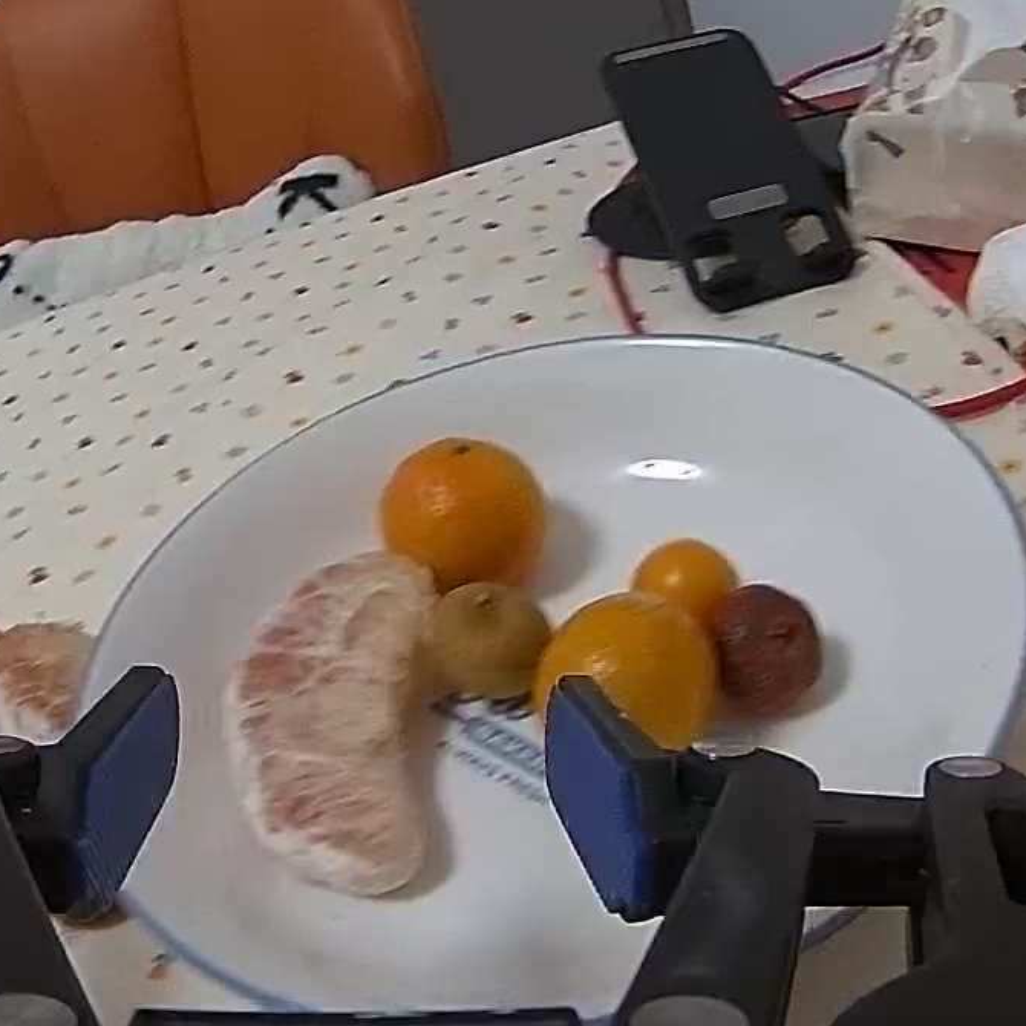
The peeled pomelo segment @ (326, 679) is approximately 1.5in in width.
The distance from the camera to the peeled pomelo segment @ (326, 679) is 9.8in.
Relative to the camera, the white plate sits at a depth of 10.1in.
